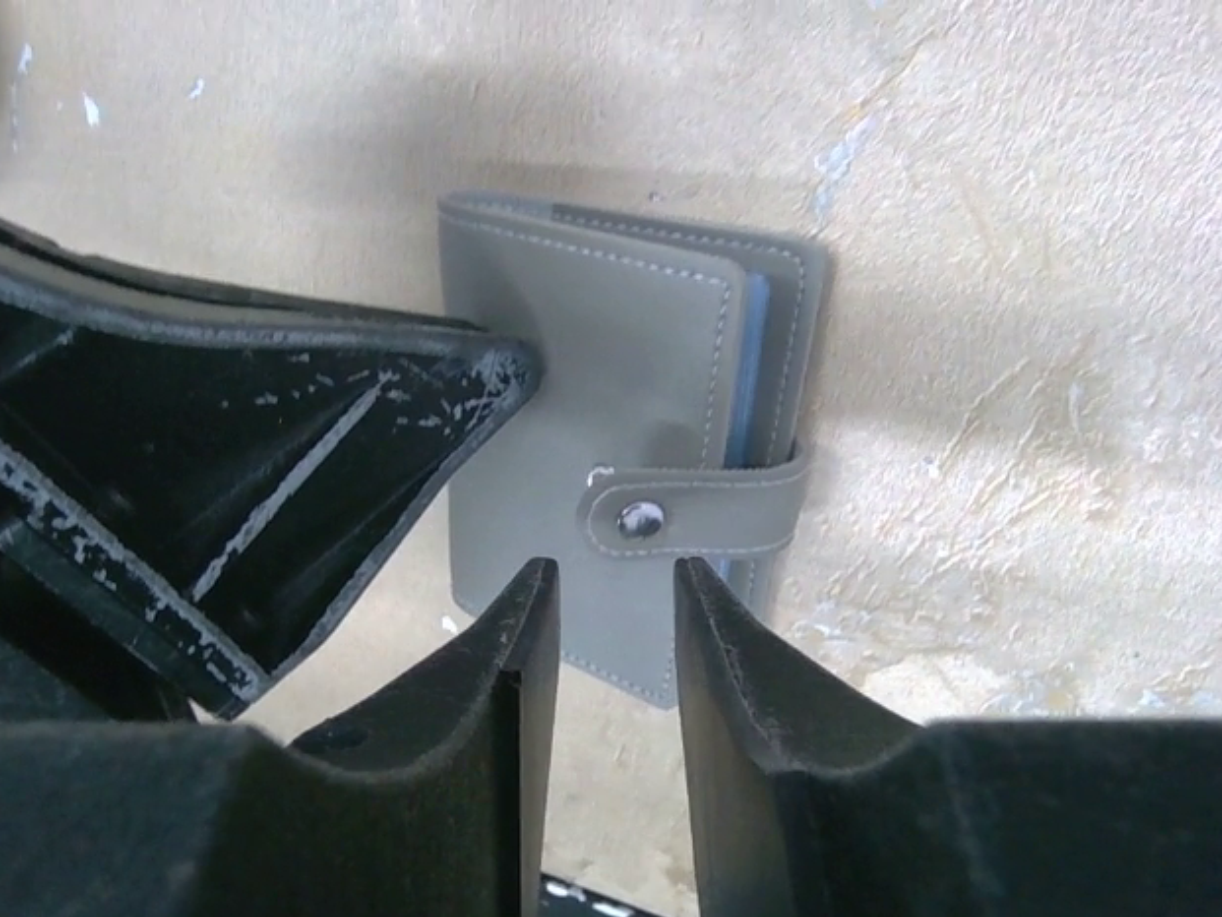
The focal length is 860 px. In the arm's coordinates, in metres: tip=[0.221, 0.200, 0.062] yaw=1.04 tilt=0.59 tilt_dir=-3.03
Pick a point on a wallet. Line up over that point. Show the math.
Wallet: pixel (640, 473)
Spot straight below the gripper: (668, 505)
Offset right in the picture ≈ -0.006 m
Offset up in the picture ≈ 0.006 m
Picture right, in the arm's axes = (cos(yaw), sin(yaw)) = (cos(1.04), sin(1.04)) = (0.506, 0.862)
Picture up, in the arm's axes = (-sin(yaw), cos(yaw)) = (-0.862, 0.506)
Move = offset right × picture right + offset up × picture up = -0.006 × (0.506, 0.862) + 0.006 × (-0.862, 0.506) = (-0.008, -0.002) m
Target = tip + move = (0.221, 0.200) + (-0.008, -0.002) = (0.213, 0.198) m
Length of the move = √((-0.008)² + (-0.002)²) = 0.008 m
Lined up to begin with (within 0.02 m)? 0.008 < 0.02, so yes
